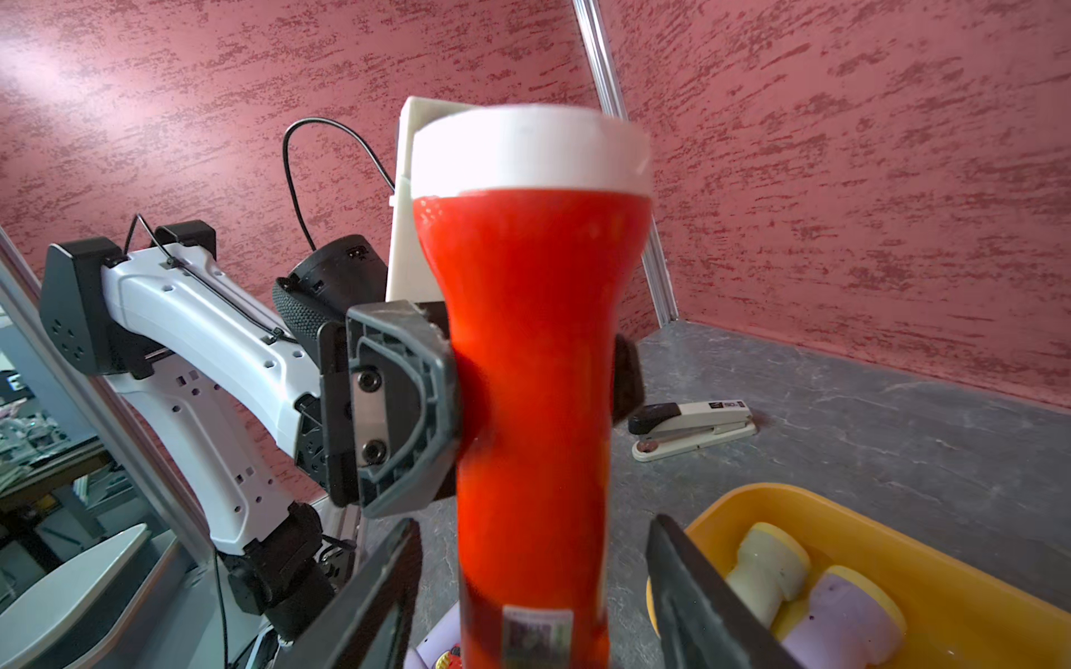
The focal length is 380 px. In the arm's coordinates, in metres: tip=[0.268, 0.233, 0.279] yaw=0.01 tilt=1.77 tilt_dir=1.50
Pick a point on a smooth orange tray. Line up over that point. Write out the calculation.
Smooth orange tray: pixel (961, 635)
Where the gripper would land: (531, 541)
Error right in the picture ≈ 0.197 m
Error up in the picture ≈ 0.102 m, ignoring height (the point only appears below the landing spot because of the viewpoint)
Picture right, in the arm's axes = (cos(yaw), sin(yaw)) = (cos(0.01), sin(0.01)) = (1.000, 0.010)
Picture up, in the arm's axes = (-sin(yaw), cos(yaw)) = (-0.010, 1.000)
Move = error right · picture right + error up · picture up = 0.197 · (1.000, 0.010) + 0.102 · (-0.010, 1.000) = (0.196, 0.104) m
Target = tip + move = (0.268, 0.233) + (0.196, 0.104) = (0.464, 0.337) m
Distance to move = √(0.196² + 0.104²) = 0.222 m
Already lined up (within 0.02 m)? 0.222 ≥ 0.02, so no
